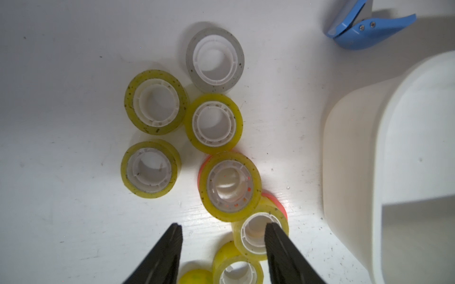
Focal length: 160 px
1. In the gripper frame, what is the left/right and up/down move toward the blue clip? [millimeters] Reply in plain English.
Go 107mm right and 103mm up.
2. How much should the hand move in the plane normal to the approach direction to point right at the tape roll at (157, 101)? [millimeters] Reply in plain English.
Go 60mm left and 53mm up.
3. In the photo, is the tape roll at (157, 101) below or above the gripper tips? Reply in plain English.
The tape roll at (157, 101) appears above the gripper tips in the photo.
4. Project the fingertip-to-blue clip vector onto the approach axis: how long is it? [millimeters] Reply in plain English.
91mm or so.
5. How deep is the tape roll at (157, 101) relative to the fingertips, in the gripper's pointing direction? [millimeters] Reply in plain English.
Approximately 78mm.
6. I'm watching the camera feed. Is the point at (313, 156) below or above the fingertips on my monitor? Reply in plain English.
The point at (313, 156) appears above the fingertips in the image.
